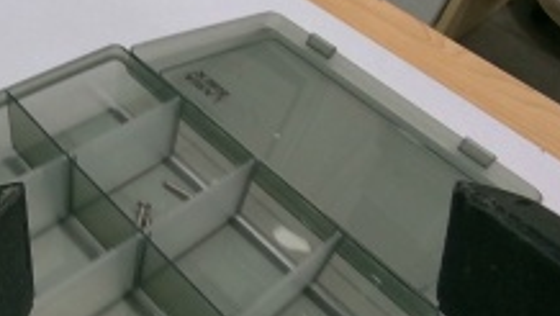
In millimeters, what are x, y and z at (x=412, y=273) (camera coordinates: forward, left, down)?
(274, -61, 55)

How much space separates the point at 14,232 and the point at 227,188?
0.15 m

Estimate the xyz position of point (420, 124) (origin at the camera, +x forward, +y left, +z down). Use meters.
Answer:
(0.346, -0.080, -0.019)

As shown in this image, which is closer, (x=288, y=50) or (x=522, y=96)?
(x=288, y=50)

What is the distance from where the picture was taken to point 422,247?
286 millimetres

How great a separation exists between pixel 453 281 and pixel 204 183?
0.631 ft

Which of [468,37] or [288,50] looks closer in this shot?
[288,50]

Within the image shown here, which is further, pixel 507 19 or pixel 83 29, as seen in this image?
pixel 507 19

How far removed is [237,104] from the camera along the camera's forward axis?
0.31 metres

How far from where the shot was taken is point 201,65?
12.60 inches

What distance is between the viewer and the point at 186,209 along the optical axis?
21.8cm

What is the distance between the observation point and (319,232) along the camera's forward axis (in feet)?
0.78

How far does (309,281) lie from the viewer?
24.4cm

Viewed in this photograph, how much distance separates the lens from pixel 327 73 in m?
0.36

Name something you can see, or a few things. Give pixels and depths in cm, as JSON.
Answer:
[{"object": "divided box", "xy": [160, 283], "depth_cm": 21.2}]

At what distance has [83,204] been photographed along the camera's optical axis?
0.23 metres

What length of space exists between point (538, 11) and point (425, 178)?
5.851 ft

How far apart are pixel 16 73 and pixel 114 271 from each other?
0.527ft
